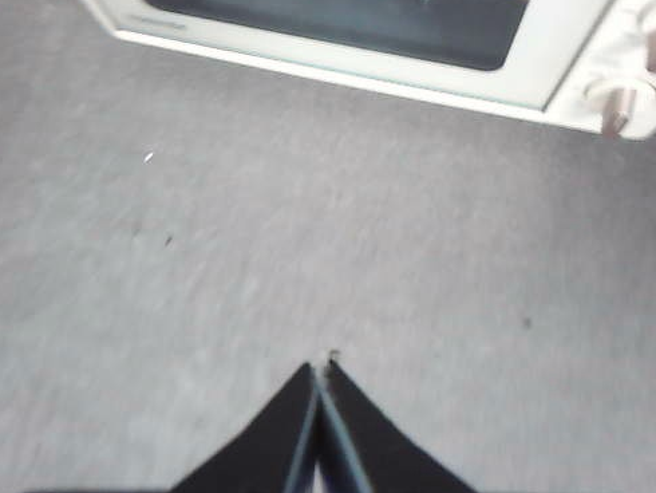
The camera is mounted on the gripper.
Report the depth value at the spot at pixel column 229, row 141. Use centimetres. 43.2 centimetres
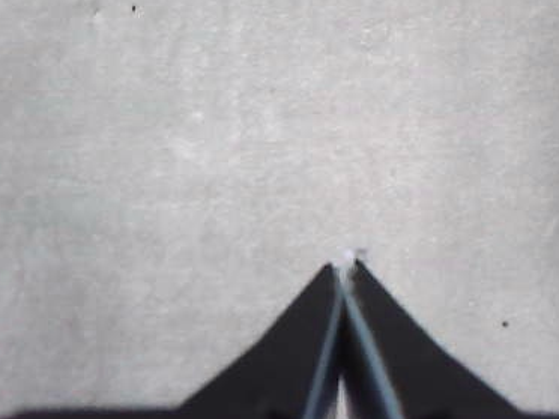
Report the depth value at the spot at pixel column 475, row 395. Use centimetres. 8.3 centimetres
